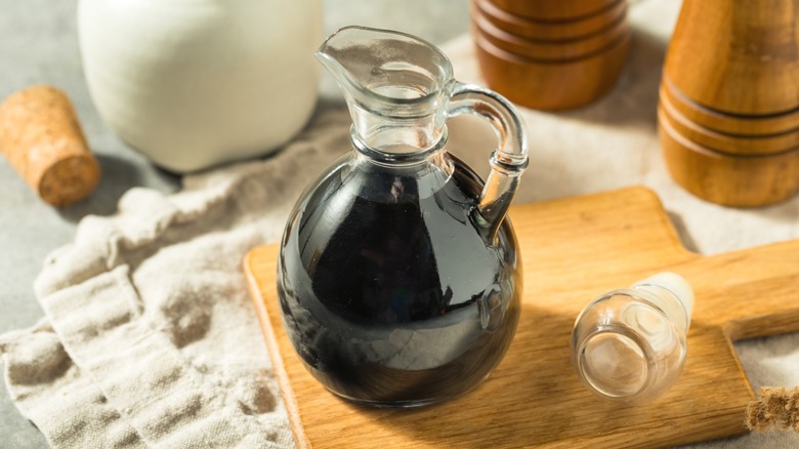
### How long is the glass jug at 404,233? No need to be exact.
0.12 meters.

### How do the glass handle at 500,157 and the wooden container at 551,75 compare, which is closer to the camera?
The glass handle.

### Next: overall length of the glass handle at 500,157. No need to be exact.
0.05 meters.

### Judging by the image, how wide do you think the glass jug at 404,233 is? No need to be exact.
0.08 meters.

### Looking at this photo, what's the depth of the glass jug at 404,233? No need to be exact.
0.52 meters.

